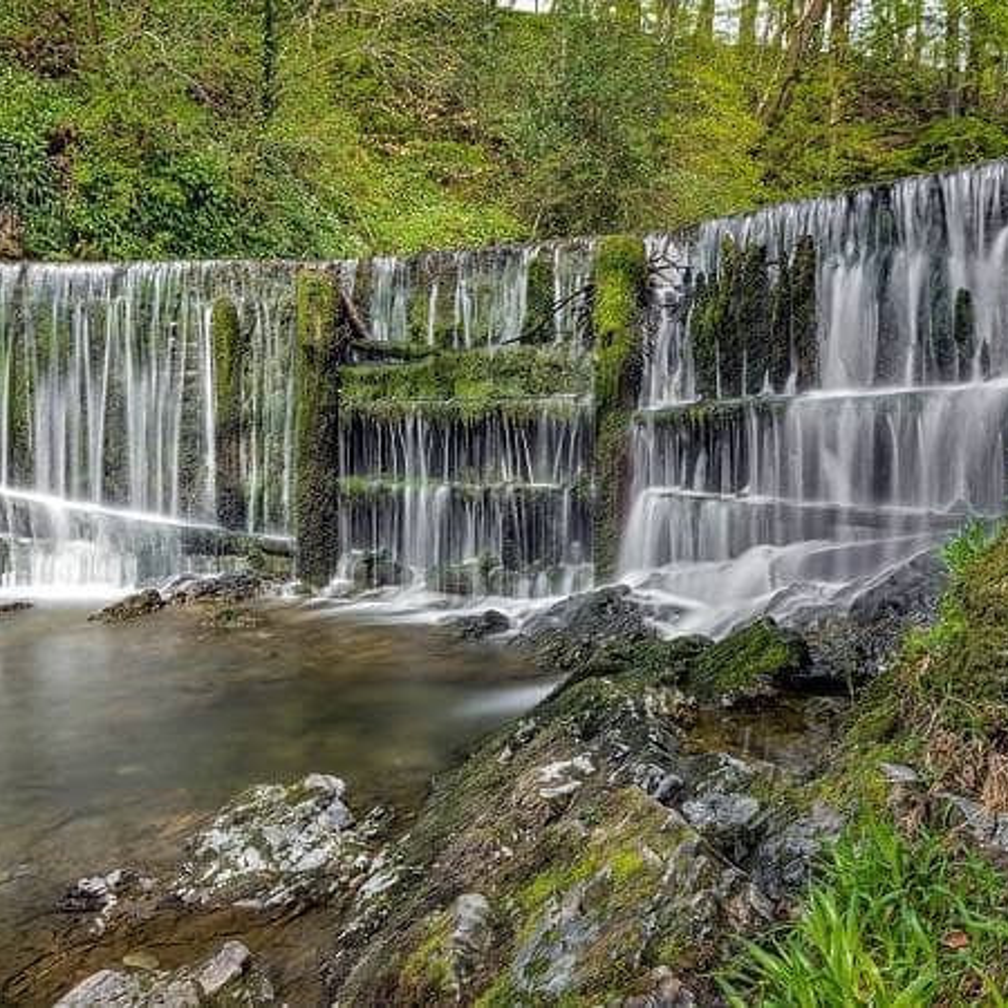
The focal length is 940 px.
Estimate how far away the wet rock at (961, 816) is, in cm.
274.6
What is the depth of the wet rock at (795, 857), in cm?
287.9
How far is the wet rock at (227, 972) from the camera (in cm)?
341.8
